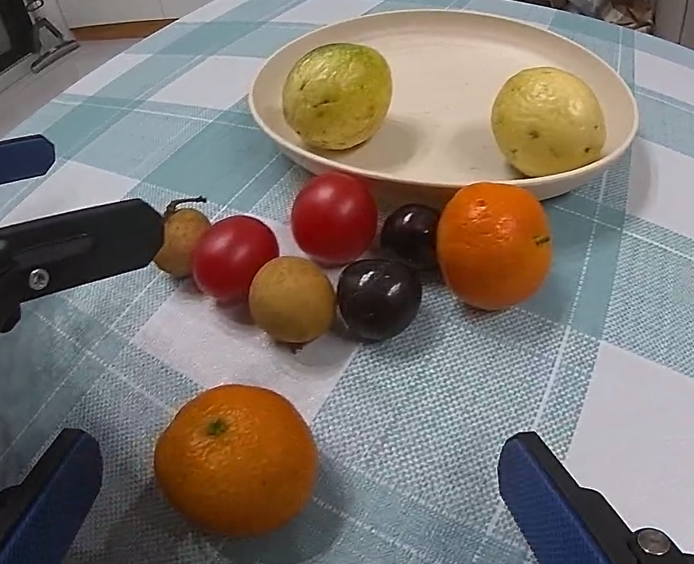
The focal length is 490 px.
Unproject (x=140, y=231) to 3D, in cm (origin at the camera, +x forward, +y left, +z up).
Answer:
(11.6, 5.2, 1.3)

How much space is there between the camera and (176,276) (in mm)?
187

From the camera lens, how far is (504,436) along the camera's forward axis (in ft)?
0.434

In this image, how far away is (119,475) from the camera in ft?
0.435

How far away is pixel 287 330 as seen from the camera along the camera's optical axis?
0.148 meters

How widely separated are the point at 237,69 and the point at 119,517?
29.6 centimetres

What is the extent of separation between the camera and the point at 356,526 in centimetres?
11.9

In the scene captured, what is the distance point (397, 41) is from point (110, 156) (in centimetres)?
19.5

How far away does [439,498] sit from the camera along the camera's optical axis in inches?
4.83

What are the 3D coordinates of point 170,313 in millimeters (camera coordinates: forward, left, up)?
(175, 66, -12)

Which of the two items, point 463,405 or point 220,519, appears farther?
point 463,405

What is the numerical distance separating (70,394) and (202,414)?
8.0 centimetres

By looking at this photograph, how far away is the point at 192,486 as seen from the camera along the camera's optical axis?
0.330ft

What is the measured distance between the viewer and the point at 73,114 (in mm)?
316

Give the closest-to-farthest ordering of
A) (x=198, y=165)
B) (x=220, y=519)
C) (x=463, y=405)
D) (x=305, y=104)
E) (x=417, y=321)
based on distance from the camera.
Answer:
(x=220, y=519)
(x=463, y=405)
(x=417, y=321)
(x=305, y=104)
(x=198, y=165)

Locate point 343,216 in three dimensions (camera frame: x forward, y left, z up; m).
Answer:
(0.163, 0.001, 0.022)

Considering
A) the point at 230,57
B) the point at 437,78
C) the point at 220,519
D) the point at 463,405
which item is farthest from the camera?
the point at 230,57

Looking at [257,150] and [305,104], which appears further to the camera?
[257,150]

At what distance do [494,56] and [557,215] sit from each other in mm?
144

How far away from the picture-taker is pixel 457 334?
157 millimetres

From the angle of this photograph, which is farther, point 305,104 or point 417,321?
point 305,104

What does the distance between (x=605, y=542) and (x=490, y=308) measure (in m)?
0.090

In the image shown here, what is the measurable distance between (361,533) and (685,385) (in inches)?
4.58
